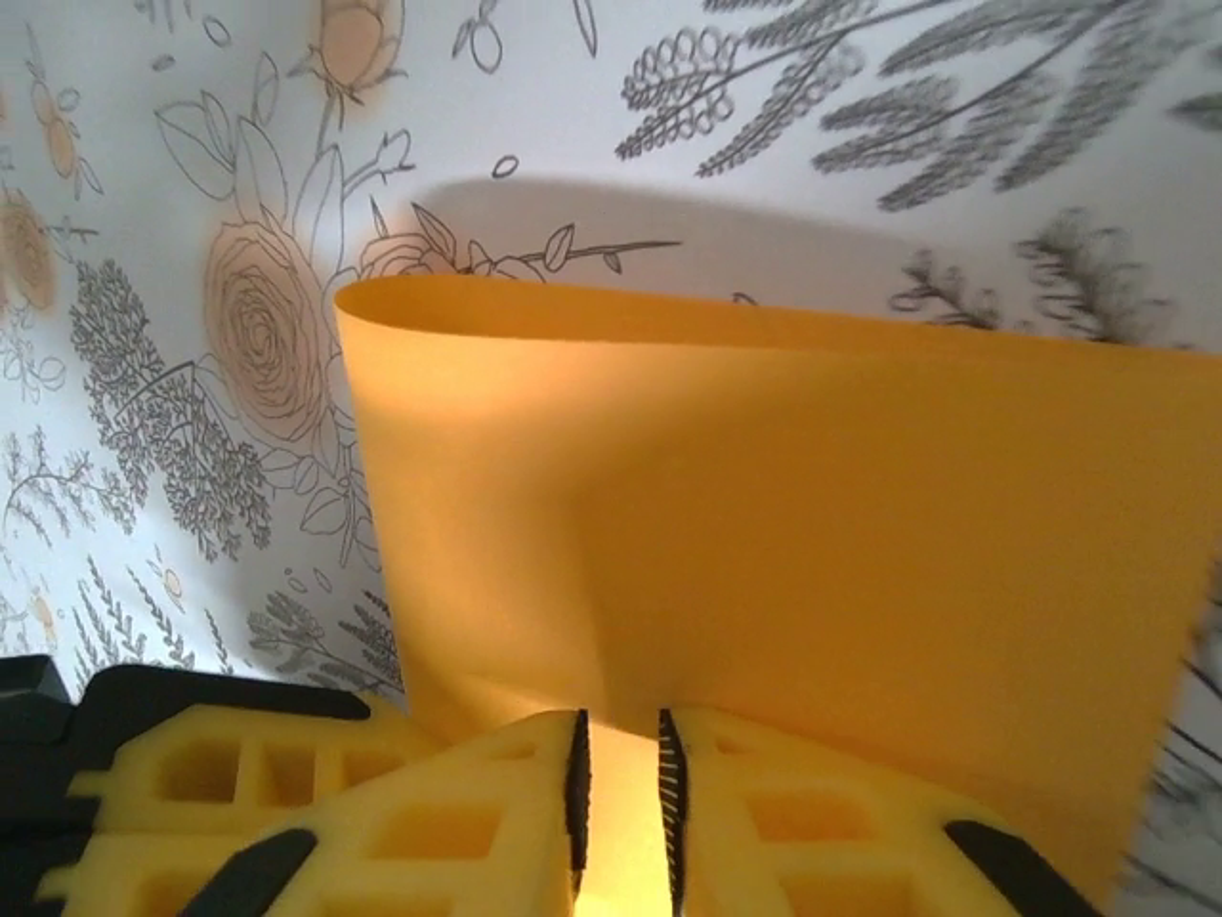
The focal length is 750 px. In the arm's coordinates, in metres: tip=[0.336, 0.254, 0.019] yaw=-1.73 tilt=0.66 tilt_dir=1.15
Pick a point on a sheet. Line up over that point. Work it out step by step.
Sheet: pixel (802, 516)
Going straight down, the gripper lands at: (636, 732)
Gap right in the picture ≈ 0.020 m
Gap up in the picture ≈ 0.034 m
Picture right, in the arm's axes = (cos(yaw), sin(yaw)) = (cos(-1.73), sin(-1.73)) = (-0.159, -0.987)
Picture up, in the arm's axes = (-sin(yaw), cos(yaw)) = (0.987, -0.159)
Move = gap right × picture right + gap up × picture up = 0.020 × (-0.159, -0.987) + 0.034 × (0.987, -0.159) = (0.030, -0.025) m
Goal = tip + move = (0.336, 0.254) + (0.030, -0.025) = (0.366, 0.229) m
Length of the move = √(0.030² + (-0.025)²) = 0.039 m
Lined up to begin with (within 0.02 m)? 0.039 ≥ 0.02, so no
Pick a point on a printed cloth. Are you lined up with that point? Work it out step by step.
Printed cloth: pixel (573, 115)
Going straight down, the gripper lands at: (636, 732)
Gap right in the picture ≈ -0.010 m
Gap up in the picture ≈ 0.074 m
Picture right, in the arm's axes = (cos(yaw), sin(yaw)) = (cos(-1.73), sin(-1.73)) = (-0.159, -0.987)
Picture up, in the arm's axes = (-sin(yaw), cos(yaw)) = (0.987, -0.159)
Move = gap right × picture right + gap up × picture up = -0.010 × (-0.159, -0.987) + 0.074 × (0.987, -0.159) = (0.075, -0.002) m
Goal = tip + move = (0.336, 0.254) + (0.075, -0.002) = (0.411, 0.252) m
Length of the move = √(0.075² + (-0.002)²) = 0.075 m
Lined up (within 0.02 m)? 0.075 ≥ 0.02, so no
